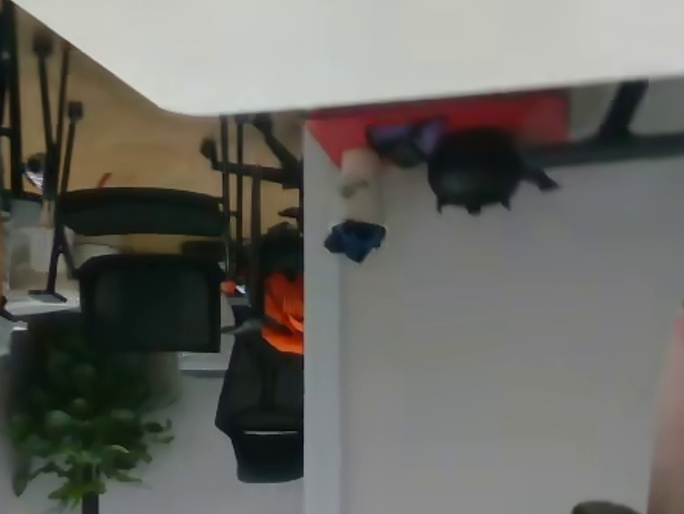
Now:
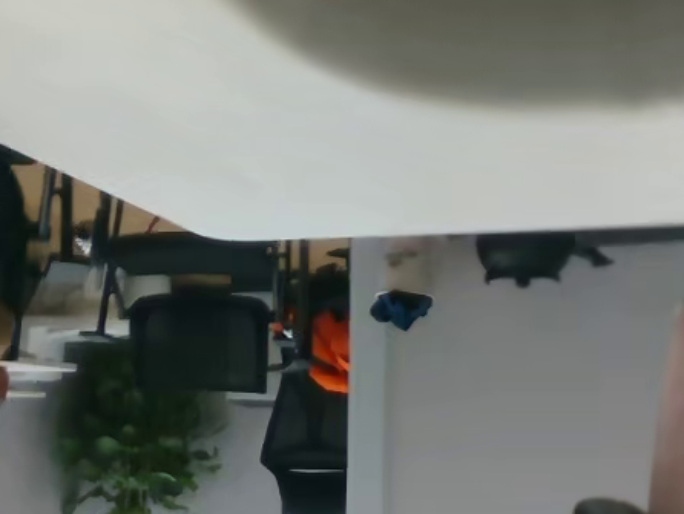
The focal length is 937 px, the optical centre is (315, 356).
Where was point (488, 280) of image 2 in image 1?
[440, 207]
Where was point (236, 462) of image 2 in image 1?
[190, 433]
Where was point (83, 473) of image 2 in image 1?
[34, 448]
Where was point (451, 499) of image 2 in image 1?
[407, 427]
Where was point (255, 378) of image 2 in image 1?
[208, 338]
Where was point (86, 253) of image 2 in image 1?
[38, 188]
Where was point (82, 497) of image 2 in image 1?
[33, 473]
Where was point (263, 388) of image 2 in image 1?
[216, 349]
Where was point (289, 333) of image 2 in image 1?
[241, 288]
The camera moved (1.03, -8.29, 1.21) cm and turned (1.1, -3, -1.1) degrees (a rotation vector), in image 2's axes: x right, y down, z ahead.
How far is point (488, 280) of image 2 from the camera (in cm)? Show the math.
Same point in image 1: (440, 207)
Lens distortion: small
Corrected for the turn = (440, 207) rotated by (-1.1, 3, 1.1) degrees = (493, 227)
Parallax in y = 227 - 280 = -53 px
Pixels from centre = 227 - 356 = -129 px
Depth = (focal length * move down - pixels from centre * move ahead) / parallax = (937 * (-8.29) - (-129) * 1.21) / (-53) = (-7767.73 - (-156.09)) / (-53) = -7611.64 / (-53) = 143.6 cm
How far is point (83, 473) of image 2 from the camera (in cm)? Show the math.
Same point in image 1: (34, 448)
Lens distortion: small
Corrected for the turn = (34, 448) rotated by (-1.1, 3, 1.1) degrees = (84, 460)
Parallax in y = 460 - 473 = -13 px
Pixels from centre = 460 - 356 = 104 px
Depth = (focal length * move down - pixels from centre * move ahead) / parallax = (937 * (-8.29) - 104 * 1.21) / (-13) = (-7767.73 - 125.84) / (-13) = -7893.57 / (-13) = 607.2 cm
